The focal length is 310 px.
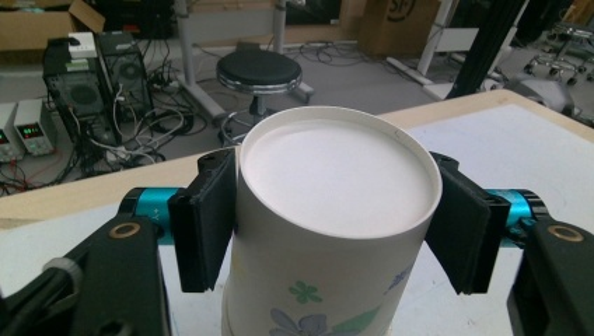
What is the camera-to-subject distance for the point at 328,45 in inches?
105.59

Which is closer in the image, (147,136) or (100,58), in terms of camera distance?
(100,58)

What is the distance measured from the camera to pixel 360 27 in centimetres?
276.0

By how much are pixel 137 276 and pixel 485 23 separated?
4.969 ft

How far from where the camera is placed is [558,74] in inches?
102.04

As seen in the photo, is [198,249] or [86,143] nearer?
[198,249]

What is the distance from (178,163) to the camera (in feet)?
1.236

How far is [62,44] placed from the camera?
4.011 feet

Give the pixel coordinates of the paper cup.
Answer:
(336, 231)

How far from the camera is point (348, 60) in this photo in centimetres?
244.0

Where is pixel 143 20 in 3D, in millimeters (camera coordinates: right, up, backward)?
(-1142, 1098, -2244)

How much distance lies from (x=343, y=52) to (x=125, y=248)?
2741mm

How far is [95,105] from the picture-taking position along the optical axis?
3.917ft

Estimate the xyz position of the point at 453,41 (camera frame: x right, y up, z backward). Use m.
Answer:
(1.074, 0.871, -2.079)

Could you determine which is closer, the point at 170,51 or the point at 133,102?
the point at 133,102

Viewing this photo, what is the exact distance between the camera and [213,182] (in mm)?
78

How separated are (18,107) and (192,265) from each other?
1.632m

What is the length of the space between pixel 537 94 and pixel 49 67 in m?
2.292
